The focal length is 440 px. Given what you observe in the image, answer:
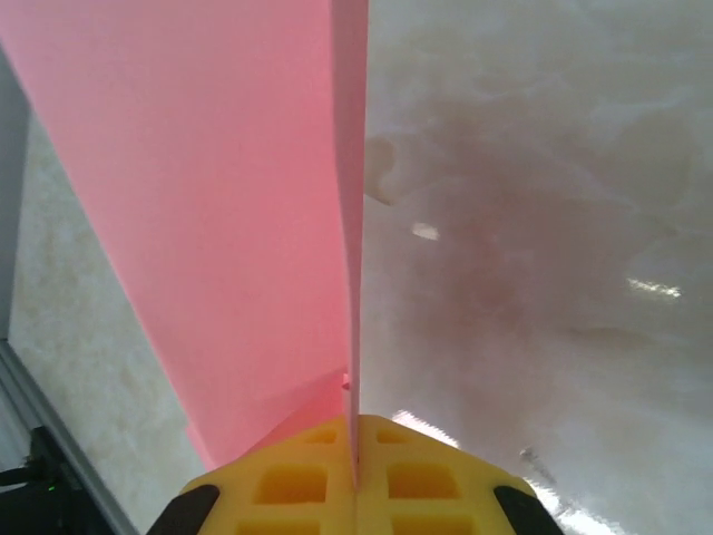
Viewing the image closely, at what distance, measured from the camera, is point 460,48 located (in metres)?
0.159

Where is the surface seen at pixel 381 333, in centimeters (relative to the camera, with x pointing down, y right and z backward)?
(2.5, 1.0, -17.9)

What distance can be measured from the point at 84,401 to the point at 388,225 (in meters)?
0.346

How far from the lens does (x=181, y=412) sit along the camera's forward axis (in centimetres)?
27.5

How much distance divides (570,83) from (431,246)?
0.070 meters

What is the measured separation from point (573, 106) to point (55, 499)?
468 millimetres

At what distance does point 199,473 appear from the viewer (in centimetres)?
26.2

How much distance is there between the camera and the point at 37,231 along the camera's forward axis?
0.468m

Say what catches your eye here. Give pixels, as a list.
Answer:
- paper (223, 223)

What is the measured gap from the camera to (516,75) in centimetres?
14.6

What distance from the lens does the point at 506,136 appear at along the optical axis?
148 mm

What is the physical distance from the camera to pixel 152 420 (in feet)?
0.982

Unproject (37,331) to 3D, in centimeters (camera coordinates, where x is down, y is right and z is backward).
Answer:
(6.3, -34.1, -46.2)

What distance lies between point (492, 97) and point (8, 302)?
0.633 metres

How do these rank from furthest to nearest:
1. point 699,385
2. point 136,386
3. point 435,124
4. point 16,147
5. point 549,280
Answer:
point 16,147 > point 136,386 > point 435,124 > point 549,280 > point 699,385

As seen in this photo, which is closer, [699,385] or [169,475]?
[699,385]

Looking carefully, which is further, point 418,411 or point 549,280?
point 418,411

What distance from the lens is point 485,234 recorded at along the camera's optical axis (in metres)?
0.152
